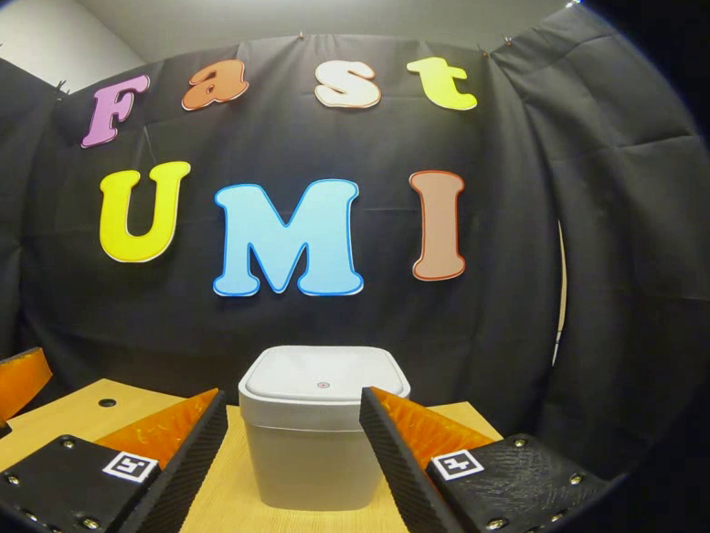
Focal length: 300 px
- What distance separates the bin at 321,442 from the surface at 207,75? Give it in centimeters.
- Around 104.7 centimeters.
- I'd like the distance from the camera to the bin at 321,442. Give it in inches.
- The bin at 321,442 sits about 10.1 inches away.
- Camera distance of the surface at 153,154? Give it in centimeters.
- The surface at 153,154 sits about 59.9 centimeters away.
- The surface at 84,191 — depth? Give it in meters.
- The camera is 0.554 meters from the surface at 84,191.
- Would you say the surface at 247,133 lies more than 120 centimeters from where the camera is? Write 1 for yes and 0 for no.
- 0
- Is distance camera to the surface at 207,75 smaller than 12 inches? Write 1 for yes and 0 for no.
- 0
